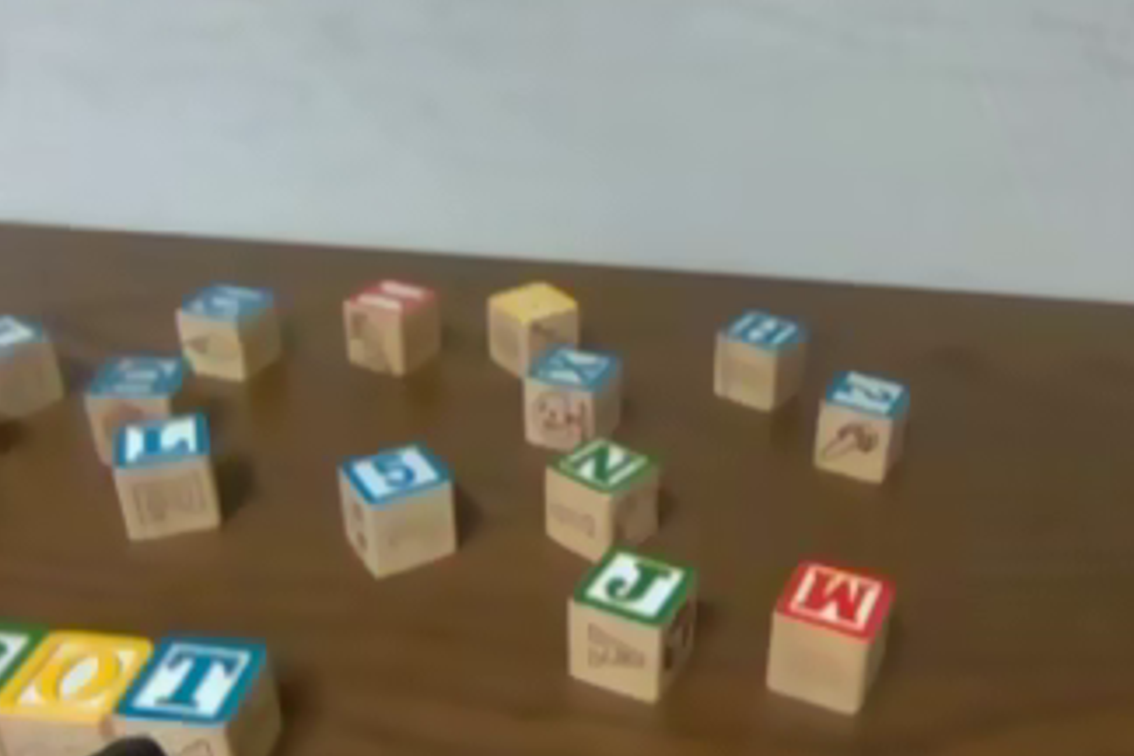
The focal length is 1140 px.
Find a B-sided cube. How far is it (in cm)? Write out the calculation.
Location: (628, 603)
Endpoints: (609, 690), (650, 560)
Size in the image = √((650 − 609)² + (690 − 560)²) = 136 px
Real size ≈ 4.1 cm
Distance from the camera = focal length × real size / size in the image = 1140 × 4.1 / 136 = 34.4 cm
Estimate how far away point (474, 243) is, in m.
0.622
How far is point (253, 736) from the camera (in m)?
0.305
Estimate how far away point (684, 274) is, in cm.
62.1
